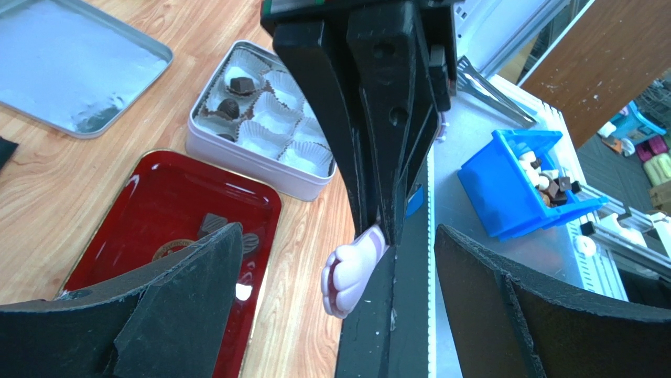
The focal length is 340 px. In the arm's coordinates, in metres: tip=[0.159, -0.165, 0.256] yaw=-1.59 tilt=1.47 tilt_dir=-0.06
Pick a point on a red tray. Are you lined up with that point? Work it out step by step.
Red tray: pixel (178, 189)
Where the gripper would land if lowered vertically: (242, 336)
Gap right in the picture ≈ -0.098 m
Gap up in the picture ≈ 0.148 m
Picture right, in the arm's axes = (cos(yaw), sin(yaw)) = (cos(-1.59), sin(-1.59)) = (-0.019, -1.000)
Picture up, in the arm's axes = (-sin(yaw), cos(yaw)) = (1.000, -0.019)
Move = gap right × picture right + gap up × picture up = -0.098 × (-0.019, -1.000) + 0.148 × (1.000, -0.019) = (0.150, 0.095) m
Target = tip + move = (0.159, -0.165) + (0.150, 0.095) = (0.309, -0.070) m
Distance to move = √(0.150² + 0.095²) = 0.178 m
Lined up (within 0.02 m)? 0.178 ≥ 0.02, so no
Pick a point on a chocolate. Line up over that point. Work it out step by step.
Chocolate: pixel (241, 85)
Where the gripper would land if lowered vertically: (242, 336)
Gap right in the picture ≈ -0.060 m
Gap up in the picture ≈ 0.318 m
Picture right, in the arm's axes = (cos(yaw), sin(yaw)) = (cos(-1.59), sin(-1.59)) = (-0.019, -1.000)
Picture up, in the arm's axes = (-sin(yaw), cos(yaw)) = (1.000, -0.019)
Move = gap right × picture right + gap up × picture up = -0.060 × (-0.019, -1.000) + 0.318 × (1.000, -0.019) = (0.319, 0.054) m
Target = tip + move = (0.159, -0.165) + (0.319, 0.054) = (0.478, -0.111) m
Distance to move = √(0.319² + 0.054²) = 0.324 m
Lined up already (within 0.02 m)? 0.324 ≥ 0.02, so no
